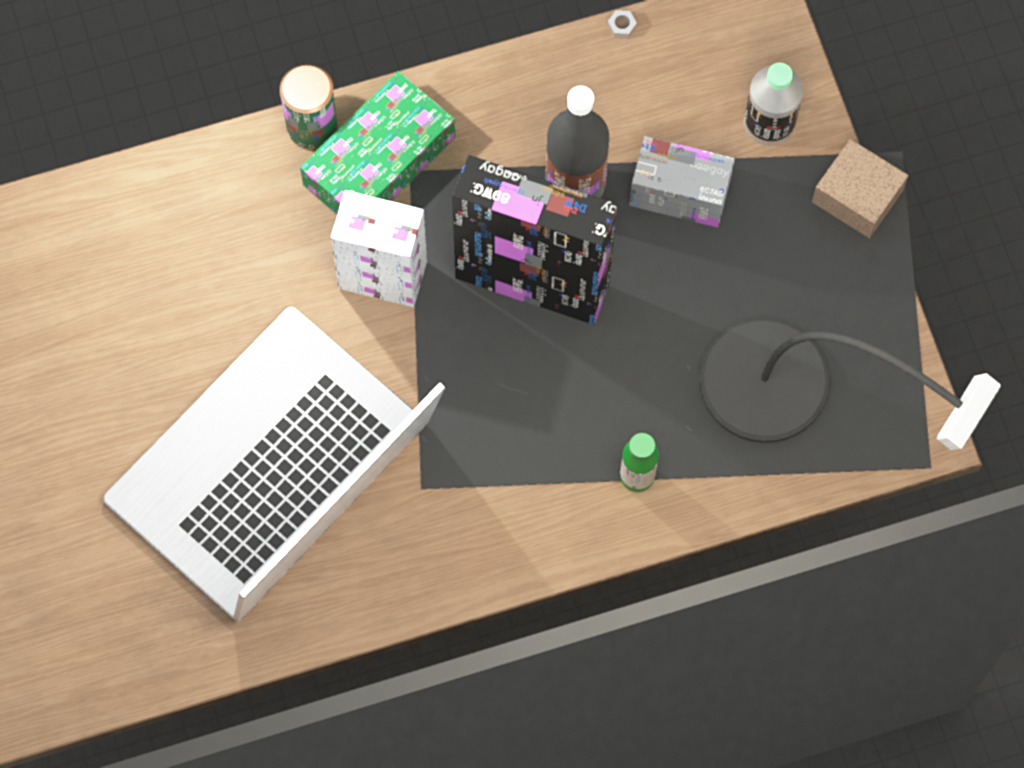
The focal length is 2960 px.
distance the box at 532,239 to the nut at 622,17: 46 centimeters
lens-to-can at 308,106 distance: 368 centimeters
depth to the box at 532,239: 351 centimeters
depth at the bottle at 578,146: 356 centimeters
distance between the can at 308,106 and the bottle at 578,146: 36 centimeters
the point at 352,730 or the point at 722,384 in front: the point at 352,730
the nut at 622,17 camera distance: 384 centimeters
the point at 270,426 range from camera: 366 centimeters
